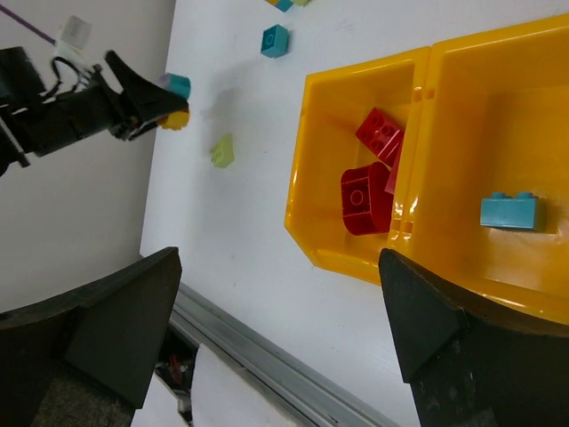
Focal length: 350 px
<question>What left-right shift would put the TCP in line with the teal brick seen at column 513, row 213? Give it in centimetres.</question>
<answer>14.7cm right</answer>
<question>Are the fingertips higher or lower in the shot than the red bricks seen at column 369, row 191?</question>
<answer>lower</answer>
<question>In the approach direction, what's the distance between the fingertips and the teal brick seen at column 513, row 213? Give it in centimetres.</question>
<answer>around 6.1cm</answer>
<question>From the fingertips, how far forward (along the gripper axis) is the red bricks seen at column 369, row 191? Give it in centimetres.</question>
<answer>around 12.1cm</answer>
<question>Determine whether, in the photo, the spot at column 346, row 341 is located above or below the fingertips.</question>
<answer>below</answer>
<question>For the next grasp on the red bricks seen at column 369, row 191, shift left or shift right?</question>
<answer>right</answer>
